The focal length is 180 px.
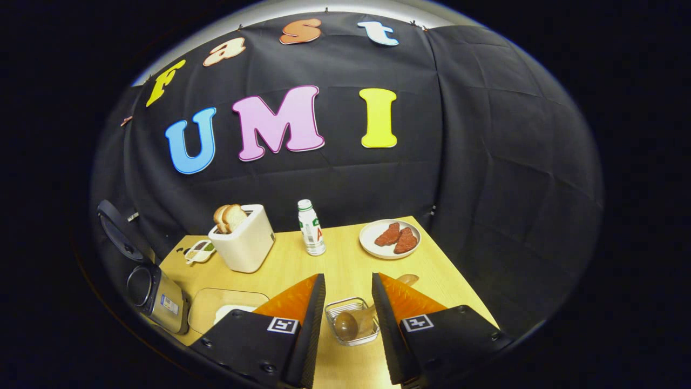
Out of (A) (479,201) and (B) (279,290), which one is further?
(A) (479,201)

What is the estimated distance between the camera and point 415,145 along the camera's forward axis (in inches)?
29.64

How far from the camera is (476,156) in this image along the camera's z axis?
602 millimetres

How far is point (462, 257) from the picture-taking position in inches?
28.54

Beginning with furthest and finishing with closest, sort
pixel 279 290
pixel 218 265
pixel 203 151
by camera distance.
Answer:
pixel 203 151 → pixel 218 265 → pixel 279 290

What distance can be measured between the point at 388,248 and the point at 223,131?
2.677 ft

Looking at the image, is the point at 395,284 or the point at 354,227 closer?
the point at 395,284

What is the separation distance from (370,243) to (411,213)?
0.451 meters

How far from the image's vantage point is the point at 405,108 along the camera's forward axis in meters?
0.671

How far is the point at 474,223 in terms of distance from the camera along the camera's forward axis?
66.0 cm

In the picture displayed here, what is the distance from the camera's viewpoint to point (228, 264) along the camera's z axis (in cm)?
41.9

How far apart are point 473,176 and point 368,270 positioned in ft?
2.156

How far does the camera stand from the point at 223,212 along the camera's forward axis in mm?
404

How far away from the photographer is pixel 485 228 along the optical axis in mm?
607

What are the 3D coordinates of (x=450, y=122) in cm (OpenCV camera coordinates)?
(51.9, -43.2, 67.5)

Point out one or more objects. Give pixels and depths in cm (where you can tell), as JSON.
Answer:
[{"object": "wire chopstick holder", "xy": [337, 303]}, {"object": "clear rice container", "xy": [227, 308]}, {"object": "wooden table", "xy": [345, 265], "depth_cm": 48.1}, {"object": "cooker", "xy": [157, 298]}, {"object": "small bottle", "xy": [311, 228], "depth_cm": 48.9}, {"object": "small dish", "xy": [198, 252]}]

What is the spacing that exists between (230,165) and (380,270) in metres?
0.719

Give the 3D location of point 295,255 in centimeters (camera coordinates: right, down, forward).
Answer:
(-17.0, 21.2, 53.4)
